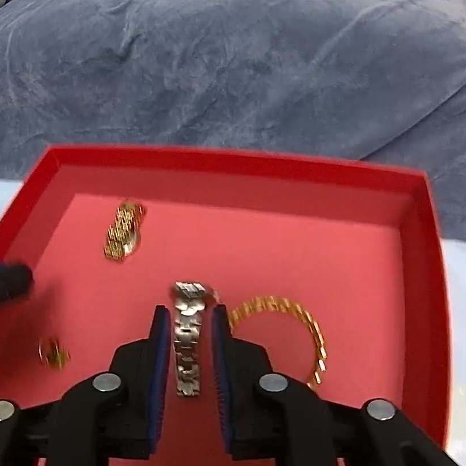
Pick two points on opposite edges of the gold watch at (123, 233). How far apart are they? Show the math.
True span ≈ 3.9 cm
Endpoints: (118, 260), (131, 201)
Span in pixels = √((131 − 118)² + (260 − 201)²) = 60 px
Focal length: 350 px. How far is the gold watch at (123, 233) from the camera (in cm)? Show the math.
Distance = focal length × true span / span in pixels = 350 × 3.9 / 60 = 22.8 cm
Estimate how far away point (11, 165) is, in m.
0.92
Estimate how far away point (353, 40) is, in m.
0.47
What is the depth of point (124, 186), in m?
0.23
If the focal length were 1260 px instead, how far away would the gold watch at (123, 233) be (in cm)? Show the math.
Distance = focal length × true span / span in pixels = 1260 × 3.9 / 60 = 81.9 cm
